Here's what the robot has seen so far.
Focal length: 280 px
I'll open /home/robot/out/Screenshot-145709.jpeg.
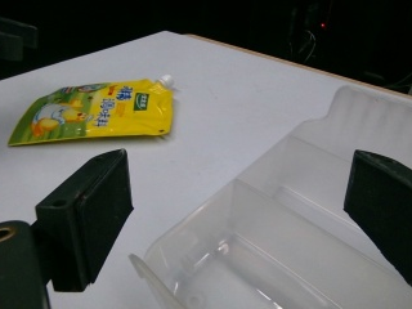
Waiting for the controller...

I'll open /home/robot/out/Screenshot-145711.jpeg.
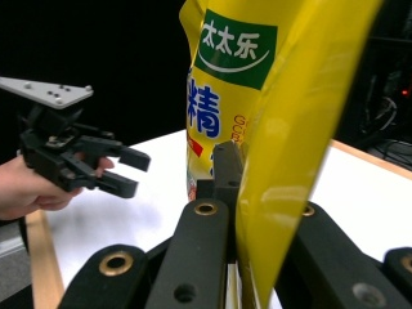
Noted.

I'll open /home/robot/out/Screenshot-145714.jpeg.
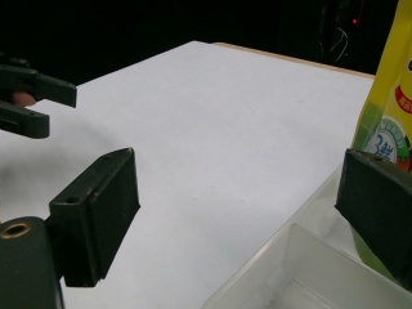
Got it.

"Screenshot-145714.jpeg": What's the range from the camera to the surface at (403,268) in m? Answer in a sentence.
The camera sees the surface at (403,268) at a depth of 0.070 m.
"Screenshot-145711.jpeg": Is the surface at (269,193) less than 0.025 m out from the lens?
No.
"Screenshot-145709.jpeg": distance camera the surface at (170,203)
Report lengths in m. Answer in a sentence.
Relative to the camera, the surface at (170,203) sits at a depth of 0.269 m.
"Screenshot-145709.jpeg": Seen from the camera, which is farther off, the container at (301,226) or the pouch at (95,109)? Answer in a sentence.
Of the container at (301,226) and the pouch at (95,109), the one sitting further away is the pouch.
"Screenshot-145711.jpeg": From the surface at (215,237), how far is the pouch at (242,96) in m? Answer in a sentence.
A straight line from the surface at (215,237) to the pouch at (242,96) would be 0.079 m long.
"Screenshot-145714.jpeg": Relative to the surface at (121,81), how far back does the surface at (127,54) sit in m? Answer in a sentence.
The depth of the surface at (127,54) exceeds that of the surface at (121,81) by 0.425 m.
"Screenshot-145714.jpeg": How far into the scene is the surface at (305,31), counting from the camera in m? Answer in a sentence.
The distance from the camera to the surface at (305,31) is 1.444 m.
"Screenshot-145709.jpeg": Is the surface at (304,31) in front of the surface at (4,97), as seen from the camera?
No.
